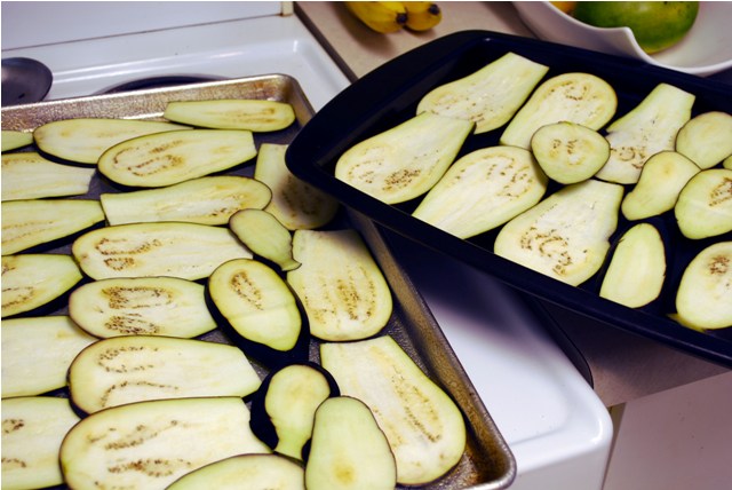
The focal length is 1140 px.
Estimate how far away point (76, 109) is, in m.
1.22
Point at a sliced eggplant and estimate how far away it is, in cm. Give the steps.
Location: (156, 372)
Endpoints: (69, 374), (252, 368)
Span in pixels = sqrt((252 - 69)**2 + (374 - 368)**2) = 183 px
Physical span ~ 14.8 cm
Depth = focal length * physical span / span in pixels = 1140 * 14.8 / 183 = 92.2 cm
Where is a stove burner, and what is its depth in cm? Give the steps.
Location: (158, 83)
Endpoints: (98, 92), (224, 77)
Span in pixels = sqrt((224 - 98)**2 + (92 - 77)**2) = 127 px
Physical span ~ 14.7 cm
Depth = focal length * physical span / span in pixels = 1140 * 14.7 / 127 = 132.0 cm
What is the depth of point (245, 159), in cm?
116.7
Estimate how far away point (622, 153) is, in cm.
108.8
